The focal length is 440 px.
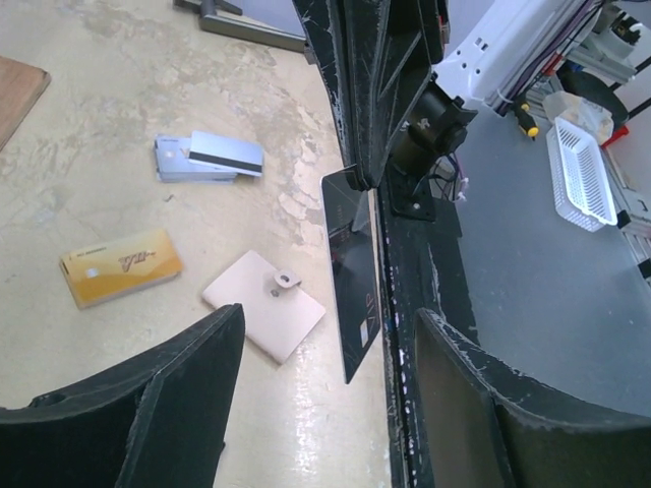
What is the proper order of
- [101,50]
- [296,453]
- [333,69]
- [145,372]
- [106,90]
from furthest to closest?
1. [101,50]
2. [106,90]
3. [296,453]
4. [333,69]
5. [145,372]

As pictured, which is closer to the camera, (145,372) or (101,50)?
(145,372)

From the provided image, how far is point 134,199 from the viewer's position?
0.477m

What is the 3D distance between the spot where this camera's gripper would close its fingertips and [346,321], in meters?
0.027

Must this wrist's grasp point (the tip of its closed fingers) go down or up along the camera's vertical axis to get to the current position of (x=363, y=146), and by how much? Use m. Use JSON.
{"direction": "up", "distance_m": 0.068}

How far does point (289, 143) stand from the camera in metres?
0.614

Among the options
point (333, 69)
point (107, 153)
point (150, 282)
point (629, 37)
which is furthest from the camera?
point (629, 37)

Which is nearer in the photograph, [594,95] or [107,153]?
[107,153]

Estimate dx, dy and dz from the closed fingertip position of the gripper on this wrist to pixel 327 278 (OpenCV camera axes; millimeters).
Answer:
(1, 14, 359)

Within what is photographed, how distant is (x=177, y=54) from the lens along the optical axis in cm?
63.7

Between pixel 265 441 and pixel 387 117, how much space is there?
30.5 cm

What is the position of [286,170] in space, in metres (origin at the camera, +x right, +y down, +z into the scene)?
(-0.051, -0.097, 0.584)

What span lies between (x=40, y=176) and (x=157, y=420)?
463mm

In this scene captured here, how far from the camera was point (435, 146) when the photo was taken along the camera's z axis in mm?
577

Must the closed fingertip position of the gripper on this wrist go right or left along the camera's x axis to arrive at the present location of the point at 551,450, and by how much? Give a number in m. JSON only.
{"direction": "right", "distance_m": 0.026}

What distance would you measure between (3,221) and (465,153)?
652mm

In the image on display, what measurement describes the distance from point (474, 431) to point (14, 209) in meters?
0.476

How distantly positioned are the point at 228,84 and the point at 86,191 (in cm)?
27.0

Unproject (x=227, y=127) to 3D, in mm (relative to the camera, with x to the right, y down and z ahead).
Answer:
(-129, -155, 590)

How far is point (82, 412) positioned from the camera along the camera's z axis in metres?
0.065

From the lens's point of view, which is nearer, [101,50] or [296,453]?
[296,453]

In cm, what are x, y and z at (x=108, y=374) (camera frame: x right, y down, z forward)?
(-4.4, 2.6, 9.0)

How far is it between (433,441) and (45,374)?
1.162 feet

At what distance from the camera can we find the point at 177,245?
0.464 metres

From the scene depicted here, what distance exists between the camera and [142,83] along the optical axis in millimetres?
578

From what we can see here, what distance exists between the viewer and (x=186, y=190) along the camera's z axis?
0.508 metres

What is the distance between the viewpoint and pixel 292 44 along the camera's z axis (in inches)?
29.10
